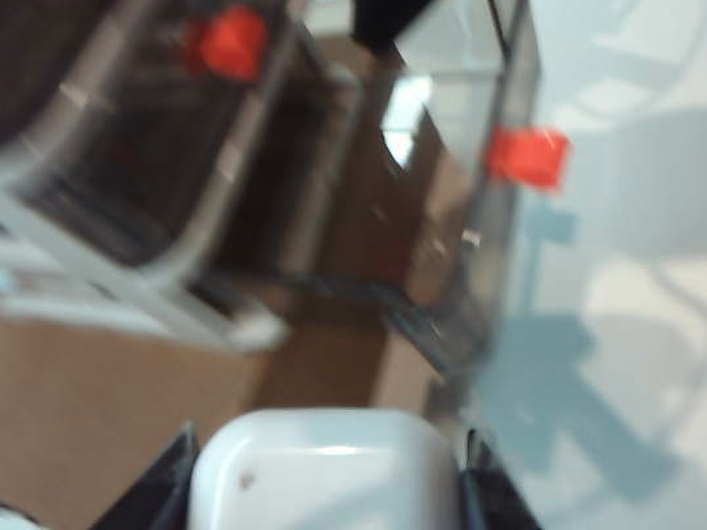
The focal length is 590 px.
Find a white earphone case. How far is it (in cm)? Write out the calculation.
Position in the image: (326, 479)
Endpoints: (194, 469), (456, 469)
Apparent size = 456 - 194 = 262 px
True size ~ 3.8 cm
Depth = focal length * true size / apparent size = 590 * 3.8 / 262 = 8.6 cm
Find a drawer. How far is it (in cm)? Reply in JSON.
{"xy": [131, 150], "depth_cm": 16.8}
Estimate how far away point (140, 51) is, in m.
0.167
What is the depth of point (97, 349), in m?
0.245
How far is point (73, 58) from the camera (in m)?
0.148
